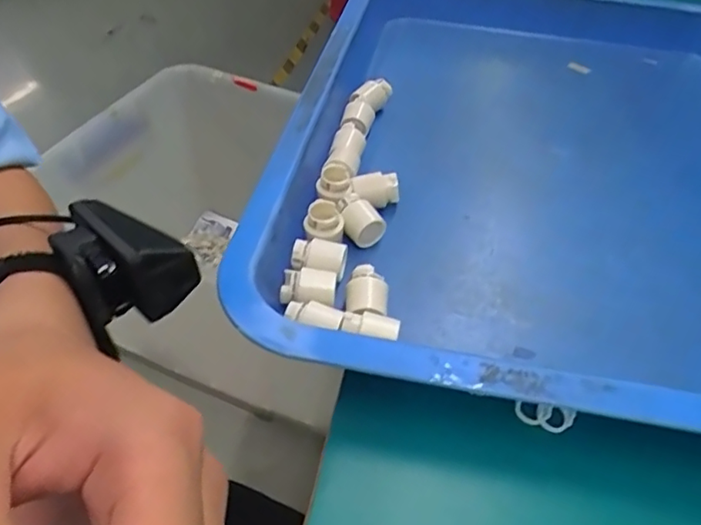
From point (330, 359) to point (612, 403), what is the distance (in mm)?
112

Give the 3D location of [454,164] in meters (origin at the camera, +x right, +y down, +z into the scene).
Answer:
(0.123, -0.116, 0.699)

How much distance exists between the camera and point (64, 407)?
0.141 metres

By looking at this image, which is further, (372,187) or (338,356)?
(372,187)

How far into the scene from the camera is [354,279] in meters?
0.291

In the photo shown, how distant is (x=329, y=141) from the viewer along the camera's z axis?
1.242 feet

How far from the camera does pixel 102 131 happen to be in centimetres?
107.9

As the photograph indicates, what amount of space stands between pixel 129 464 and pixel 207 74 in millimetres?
1158

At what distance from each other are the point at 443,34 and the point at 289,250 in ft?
1.174

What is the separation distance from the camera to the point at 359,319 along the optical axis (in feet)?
0.905

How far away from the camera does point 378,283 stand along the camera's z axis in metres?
0.289

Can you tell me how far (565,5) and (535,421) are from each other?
0.456 m

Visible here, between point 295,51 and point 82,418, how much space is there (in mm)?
2264

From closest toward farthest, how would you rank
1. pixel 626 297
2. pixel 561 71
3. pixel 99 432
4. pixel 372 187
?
pixel 99 432 < pixel 372 187 < pixel 561 71 < pixel 626 297

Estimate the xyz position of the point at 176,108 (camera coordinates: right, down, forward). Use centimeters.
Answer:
(-38.0, -33.5, 128.4)

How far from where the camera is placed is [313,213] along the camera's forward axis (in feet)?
1.036

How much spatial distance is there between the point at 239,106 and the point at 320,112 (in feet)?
2.787

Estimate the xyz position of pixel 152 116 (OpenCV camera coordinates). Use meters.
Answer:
(-0.437, -0.321, 1.298)

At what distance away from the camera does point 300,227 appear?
0.317m

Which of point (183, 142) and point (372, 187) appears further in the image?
point (183, 142)

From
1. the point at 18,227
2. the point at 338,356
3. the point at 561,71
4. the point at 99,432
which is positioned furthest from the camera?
the point at 561,71

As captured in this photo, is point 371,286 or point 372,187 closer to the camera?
point 371,286

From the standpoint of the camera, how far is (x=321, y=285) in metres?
0.290
